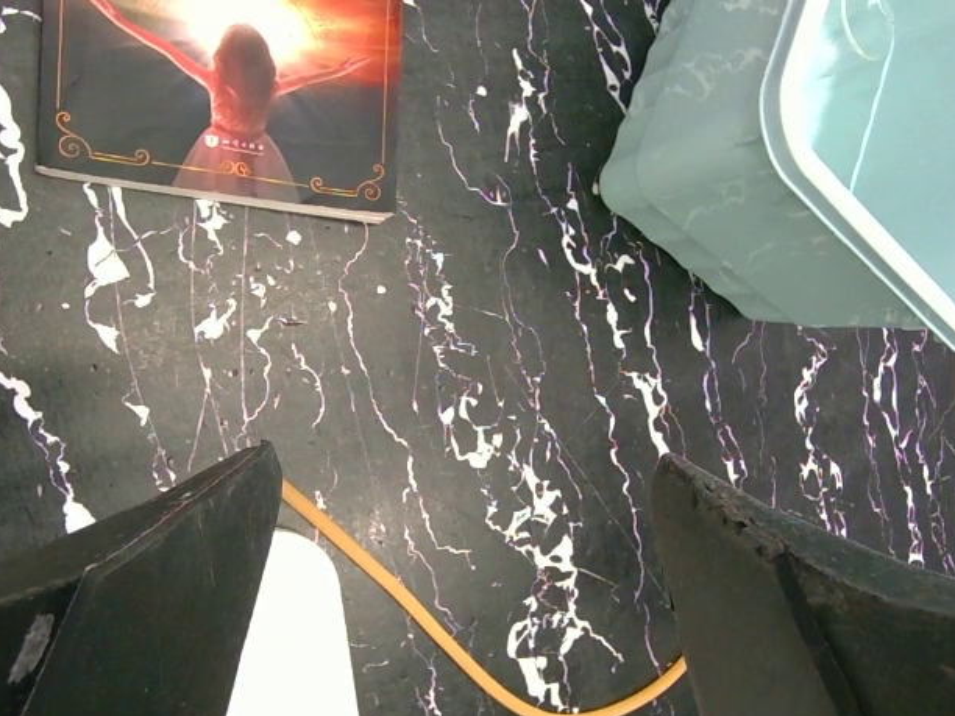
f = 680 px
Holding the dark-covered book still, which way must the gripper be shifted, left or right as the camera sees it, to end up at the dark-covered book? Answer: left
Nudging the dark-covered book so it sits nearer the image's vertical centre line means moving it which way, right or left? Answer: right
